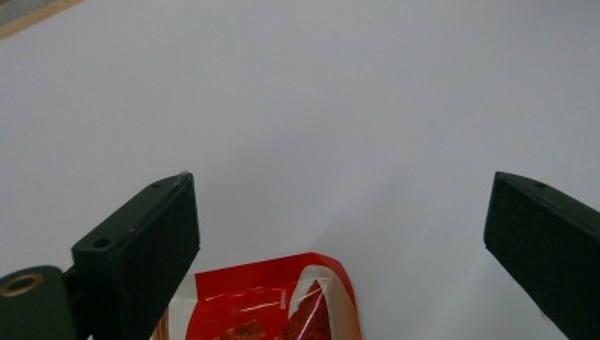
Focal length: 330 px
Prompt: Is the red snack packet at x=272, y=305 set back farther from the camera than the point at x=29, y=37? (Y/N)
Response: N

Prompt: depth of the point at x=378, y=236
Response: Maybe 15.1 centimetres.

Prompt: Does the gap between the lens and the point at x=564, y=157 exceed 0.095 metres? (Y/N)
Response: Y

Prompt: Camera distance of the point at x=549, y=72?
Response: The depth is 19.6 centimetres.

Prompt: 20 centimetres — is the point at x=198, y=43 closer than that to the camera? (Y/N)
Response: N

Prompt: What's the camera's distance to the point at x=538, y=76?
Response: Close to 19.5 centimetres.

